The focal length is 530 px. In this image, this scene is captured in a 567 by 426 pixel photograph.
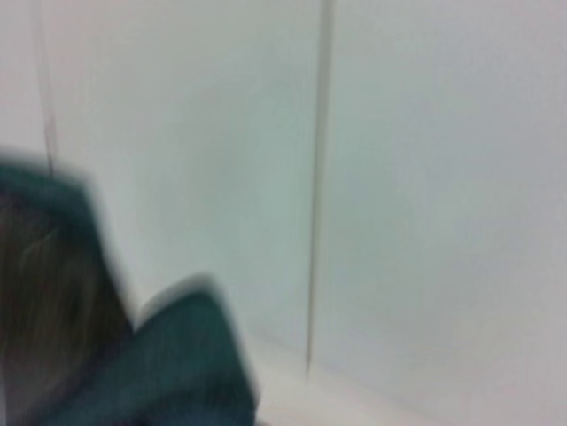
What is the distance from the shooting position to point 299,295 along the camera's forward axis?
1.564 ft

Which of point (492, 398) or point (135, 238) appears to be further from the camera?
point (135, 238)

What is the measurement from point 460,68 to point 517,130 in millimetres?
51

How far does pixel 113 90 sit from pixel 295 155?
20.5 centimetres

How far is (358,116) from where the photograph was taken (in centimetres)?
38.1

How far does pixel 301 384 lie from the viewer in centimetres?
51.0

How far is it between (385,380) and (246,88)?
10.54 inches

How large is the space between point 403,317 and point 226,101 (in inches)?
8.86

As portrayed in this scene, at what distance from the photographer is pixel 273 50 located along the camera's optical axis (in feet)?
1.314

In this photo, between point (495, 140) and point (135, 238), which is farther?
point (135, 238)

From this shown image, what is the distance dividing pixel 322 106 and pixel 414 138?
73mm

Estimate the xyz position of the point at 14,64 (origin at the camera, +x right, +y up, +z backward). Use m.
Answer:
(-0.282, 0.154, -0.556)

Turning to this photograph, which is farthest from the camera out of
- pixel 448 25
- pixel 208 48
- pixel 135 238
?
pixel 135 238

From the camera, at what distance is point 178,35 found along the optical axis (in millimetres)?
445

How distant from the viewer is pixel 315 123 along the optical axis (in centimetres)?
40.3

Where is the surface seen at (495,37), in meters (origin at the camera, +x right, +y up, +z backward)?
(0.121, 0.104, -0.318)

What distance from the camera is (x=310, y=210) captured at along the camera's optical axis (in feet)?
1.432

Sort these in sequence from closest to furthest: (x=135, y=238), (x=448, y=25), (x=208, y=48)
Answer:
(x=448, y=25), (x=208, y=48), (x=135, y=238)

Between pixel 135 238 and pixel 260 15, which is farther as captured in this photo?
pixel 135 238

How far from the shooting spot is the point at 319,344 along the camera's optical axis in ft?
1.588

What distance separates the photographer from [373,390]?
47.3 cm

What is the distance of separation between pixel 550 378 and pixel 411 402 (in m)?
0.116

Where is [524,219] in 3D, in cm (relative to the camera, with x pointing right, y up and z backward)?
(14.9, -0.3, -34.5)
